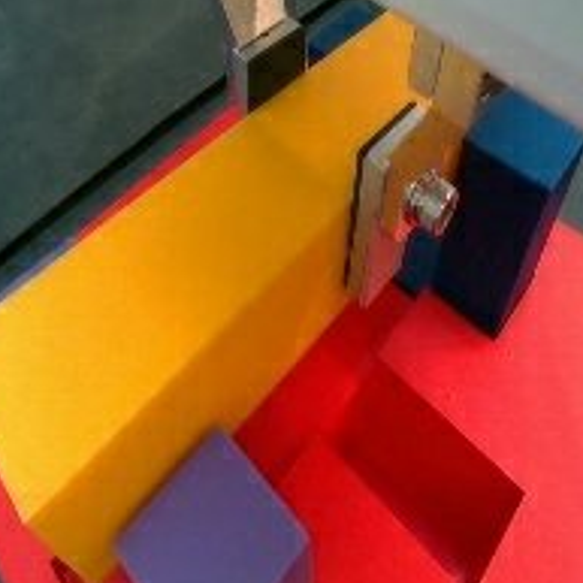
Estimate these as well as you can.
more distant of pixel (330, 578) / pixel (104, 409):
Pixel (330, 578)
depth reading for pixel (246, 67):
13 cm
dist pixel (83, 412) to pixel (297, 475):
9 cm
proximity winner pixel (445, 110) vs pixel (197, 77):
Pixel (445, 110)
